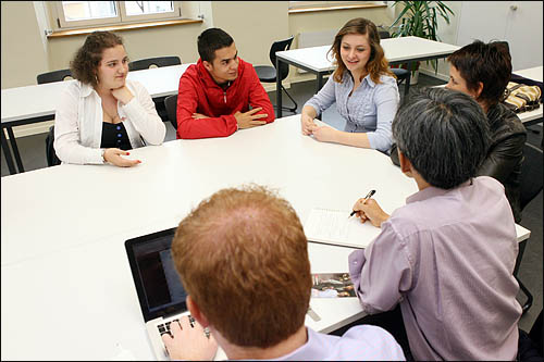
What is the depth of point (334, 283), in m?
1.019
